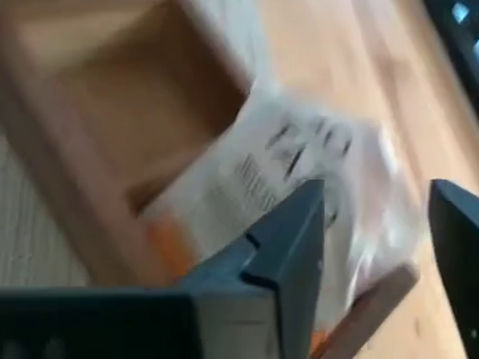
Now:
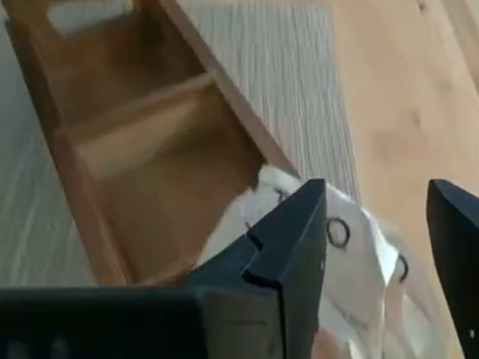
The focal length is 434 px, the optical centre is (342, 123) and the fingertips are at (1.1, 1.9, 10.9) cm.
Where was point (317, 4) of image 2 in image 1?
out of view
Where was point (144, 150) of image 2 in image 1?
[75, 52]
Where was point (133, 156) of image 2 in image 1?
[62, 55]
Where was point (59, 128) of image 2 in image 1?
out of view
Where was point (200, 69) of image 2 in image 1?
out of view
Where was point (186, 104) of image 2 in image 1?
[137, 11]
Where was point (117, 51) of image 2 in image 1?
out of view
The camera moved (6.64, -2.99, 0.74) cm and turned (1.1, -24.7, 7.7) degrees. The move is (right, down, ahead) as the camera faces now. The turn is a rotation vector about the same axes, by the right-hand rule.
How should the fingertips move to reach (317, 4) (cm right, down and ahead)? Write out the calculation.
Same point in image 1: out of view, so can't triangulate
Estimated depth ≈ 32.7 cm
Right of the camera = (x − centre x) × depth ÷ focal length = (317 − 342) × 32.7 ÷ 434 = -1.9 cm
Down from the camera = (y − centre y) × depth ÷ focal length = (4 − 123) × 32.7 ÷ 434 = -9.0 cm
From the fingertips = (right, down, depth) − fingertips = (-1.9, -9.0, 32.7) − (1.1, 1.9, 10.9) = (-3.0, -10.9, 21.8) cm
If I closed now, would that point be between the fingertips? no
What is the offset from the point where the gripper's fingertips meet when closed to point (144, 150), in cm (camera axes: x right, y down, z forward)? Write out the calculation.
Same point in image 1: (75, 52)
Lens distortion: small
With the camera's turn undone = (75, 52) rotated by (-1.1, 24.7, -7.7) degrees = (284, 90)
Disparity in x = 284 − 144 = 140 px
Pixels from centre = 284 − 342 = -58 px
Depth = (focal length × move right − pixels from centre × move ahead) ÷ disparity = (434 × 6.64 − (-58) × 0.74) ÷ 140 = (2881.76 − (-42.92)) ÷ 140 = 2924.68 ÷ 140 = 20.9 cm
Right of the camera = (x − centre x) × depth ÷ focal length = (144 − 342) × 20.9 ÷ 434 = -9.5 cm
Down from the camera = (y − centre y) × depth ÷ focal length = (150 − 123) × 20.9 ÷ 434 = 1.3 cm
From the fingertips = (right, down, depth) − fingertips = (-9.5, 1.3, 20.9) − (1.1, 1.9, 10.9) = (-10.6, -0.6, 10.0) cm
If I closed now, would that point be between the fingertips? no
